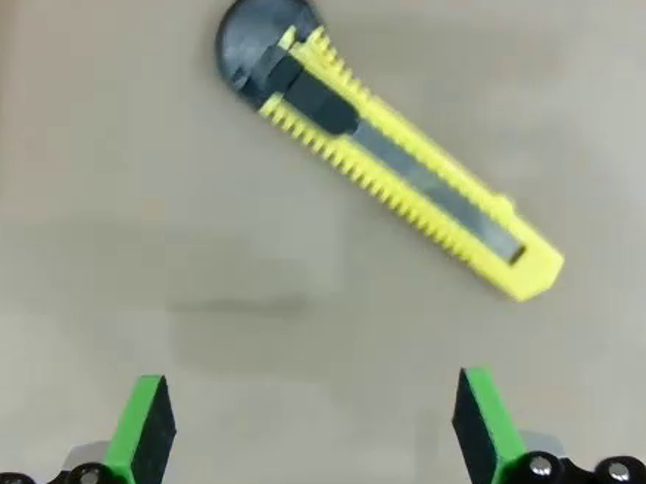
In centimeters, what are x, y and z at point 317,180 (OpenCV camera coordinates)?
(-0.2, -2.1, 18.1)

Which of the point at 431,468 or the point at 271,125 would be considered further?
the point at 431,468

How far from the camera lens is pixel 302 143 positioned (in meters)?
0.177

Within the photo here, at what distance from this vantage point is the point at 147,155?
17.8 cm

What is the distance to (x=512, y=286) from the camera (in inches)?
7.31

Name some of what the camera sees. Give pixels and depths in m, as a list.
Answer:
- knife (395, 155): 0.174 m

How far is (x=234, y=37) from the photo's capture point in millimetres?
157

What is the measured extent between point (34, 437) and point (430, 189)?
0.684 ft

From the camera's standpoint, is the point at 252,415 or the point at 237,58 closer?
the point at 237,58

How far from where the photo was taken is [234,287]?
19.2 cm

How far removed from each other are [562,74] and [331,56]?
8.3 centimetres

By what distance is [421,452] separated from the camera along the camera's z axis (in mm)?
214

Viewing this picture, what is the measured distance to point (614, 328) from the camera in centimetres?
19.9

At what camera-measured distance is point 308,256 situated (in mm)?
189

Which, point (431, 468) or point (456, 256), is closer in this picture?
point (456, 256)

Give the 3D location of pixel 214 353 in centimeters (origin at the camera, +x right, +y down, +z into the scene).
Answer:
(-4.2, 4.3, 20.0)

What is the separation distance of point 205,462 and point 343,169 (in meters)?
0.140

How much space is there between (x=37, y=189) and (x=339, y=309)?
0.123m
